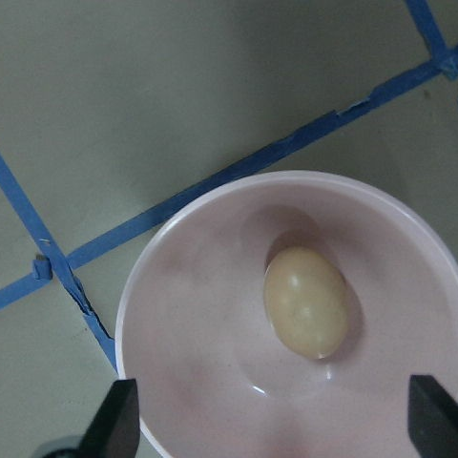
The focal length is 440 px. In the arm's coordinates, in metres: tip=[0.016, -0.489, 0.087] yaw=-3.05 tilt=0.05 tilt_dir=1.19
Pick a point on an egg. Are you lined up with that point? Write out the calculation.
Egg: pixel (305, 307)
Where the gripper would land: (261, 312)
Gap right in the image ~ 0.020 m
Gap up in the image ~ 0.012 m
Image right, in the arm's axes = (cos(yaw), sin(yaw)) = (cos(-3.05), sin(-3.05)) = (-0.996, -0.091)
Image up, in the arm's axes = (-sin(yaw), cos(yaw)) = (0.091, -0.996)
Move = gap right * image right + gap up * image up = 0.020 * (-0.996, -0.091) + 0.012 * (0.091, -0.996) = (-0.019, -0.014) m
Goal = tip + move = (0.016, -0.489) + (-0.019, -0.014) = (-0.003, -0.503) m
Distance to move = sqrt((-0.019)**2 + (-0.014)**2) = 0.024 m
Lined up (within 0.02 m)? 0.024 >= 0.02, so no
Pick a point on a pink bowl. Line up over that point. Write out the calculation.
Pink bowl: pixel (225, 391)
Where the gripper would land: (261, 312)
Gap right in the image ~ -0.020 m
Gap up in the image ~ -0.039 m
Image right, in the arm's axes = (cos(yaw), sin(yaw)) = (cos(-3.05), sin(-3.05)) = (-0.996, -0.091)
Image up, in the arm's axes = (-sin(yaw), cos(yaw)) = (0.091, -0.996)
Move = gap right * image right + gap up * image up = -0.020 * (-0.996, -0.091) + (-0.039) * (0.091, -0.996) = (0.016, 0.041) m
Goal = tip + move = (0.016, -0.489) + (0.016, 0.041) = (0.032, -0.448) m
Distance to move = sqrt(0.016**2 + 0.041**2) = 0.044 m
Already lined up (within 0.02 m)? 0.044 >= 0.02, so no
